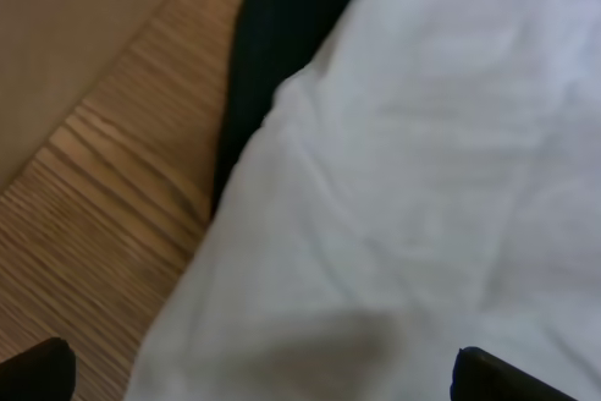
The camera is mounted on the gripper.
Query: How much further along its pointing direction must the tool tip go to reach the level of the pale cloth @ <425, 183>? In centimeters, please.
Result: 8.3 cm.
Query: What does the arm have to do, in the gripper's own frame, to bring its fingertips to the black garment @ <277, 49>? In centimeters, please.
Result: 0.6 cm to the right, 6.2 cm up, 14.3 cm forward.
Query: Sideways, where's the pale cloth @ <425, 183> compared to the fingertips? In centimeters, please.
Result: 6.6 cm to the right.
